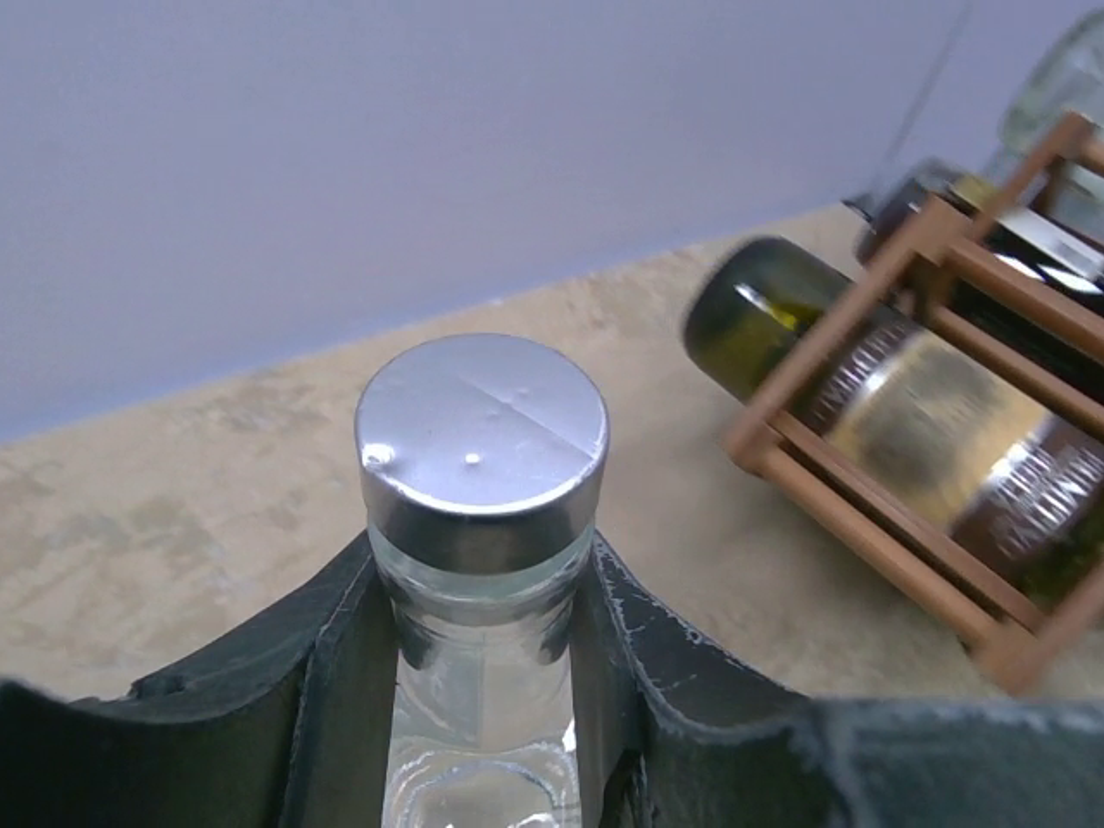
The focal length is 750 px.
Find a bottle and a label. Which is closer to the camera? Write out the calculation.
Bottle: at (478, 414), depth ~ 9.5 cm
Label: at (1078, 257), depth ~ 37.6 cm
Compare the depths: 9.5 < 37.6
Answer: bottle
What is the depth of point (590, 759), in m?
0.095
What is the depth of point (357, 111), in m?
0.420
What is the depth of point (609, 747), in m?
0.077
